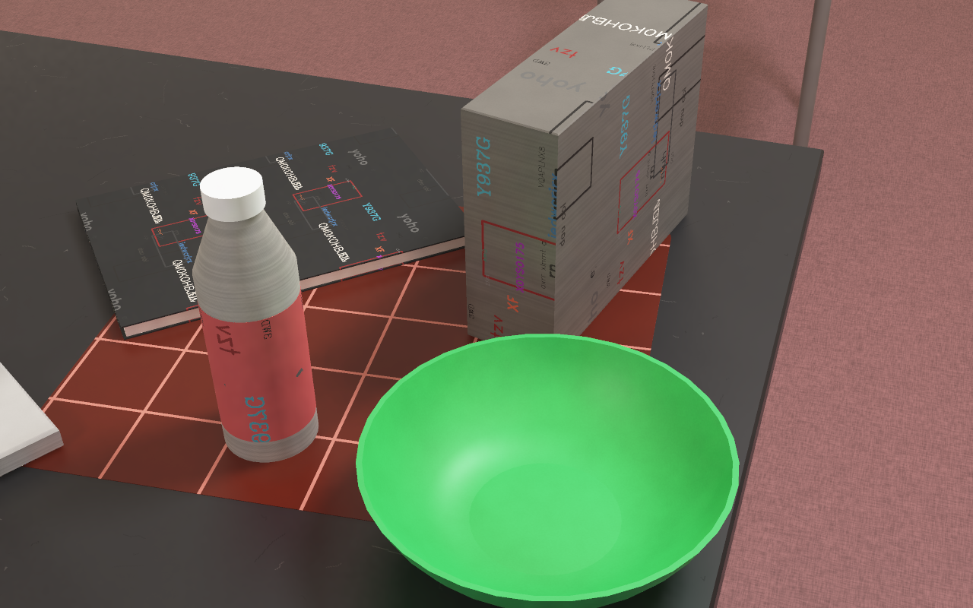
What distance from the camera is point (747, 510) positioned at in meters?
1.690

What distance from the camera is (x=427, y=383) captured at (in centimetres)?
64.9

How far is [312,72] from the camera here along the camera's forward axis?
2817 millimetres

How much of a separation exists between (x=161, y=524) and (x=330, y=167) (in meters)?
0.349

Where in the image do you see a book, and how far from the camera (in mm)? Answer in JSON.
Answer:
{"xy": [310, 201], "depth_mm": 859}

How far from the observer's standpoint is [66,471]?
0.660 metres

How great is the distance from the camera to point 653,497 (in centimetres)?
62.5

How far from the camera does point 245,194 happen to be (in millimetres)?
578

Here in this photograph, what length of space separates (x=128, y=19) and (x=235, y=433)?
2.664 meters

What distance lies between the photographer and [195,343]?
0.748 m

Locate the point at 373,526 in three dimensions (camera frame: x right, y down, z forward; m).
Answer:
(-0.058, 0.114, 0.625)

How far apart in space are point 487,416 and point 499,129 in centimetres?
15.5

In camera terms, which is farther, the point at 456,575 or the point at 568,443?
the point at 568,443

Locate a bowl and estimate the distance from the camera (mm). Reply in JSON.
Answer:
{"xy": [547, 470], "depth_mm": 649}

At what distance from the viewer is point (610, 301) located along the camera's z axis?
0.775 m

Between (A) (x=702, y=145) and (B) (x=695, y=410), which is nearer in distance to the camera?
(B) (x=695, y=410)

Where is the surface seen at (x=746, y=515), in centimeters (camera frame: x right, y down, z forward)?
(36.0, 29.3, 168.2)

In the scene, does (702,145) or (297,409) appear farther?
(702,145)

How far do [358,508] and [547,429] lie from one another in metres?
0.112
